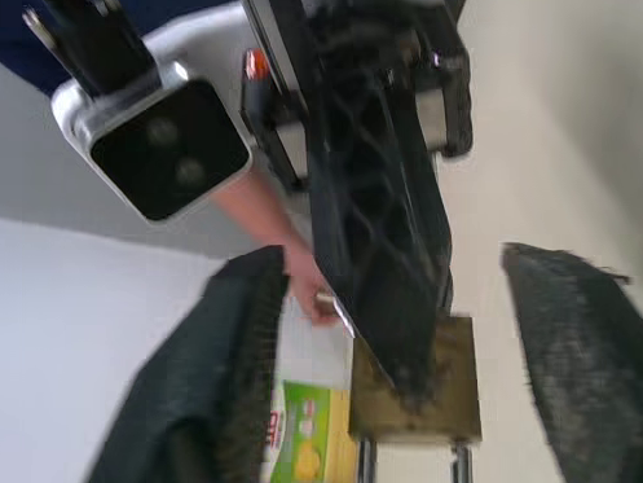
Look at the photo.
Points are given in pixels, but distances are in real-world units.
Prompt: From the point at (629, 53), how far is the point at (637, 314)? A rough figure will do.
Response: 22 cm

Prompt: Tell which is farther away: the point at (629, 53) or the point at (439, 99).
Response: the point at (629, 53)

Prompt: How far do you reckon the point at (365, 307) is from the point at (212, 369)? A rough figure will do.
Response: 3 cm

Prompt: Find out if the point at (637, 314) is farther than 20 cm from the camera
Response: no

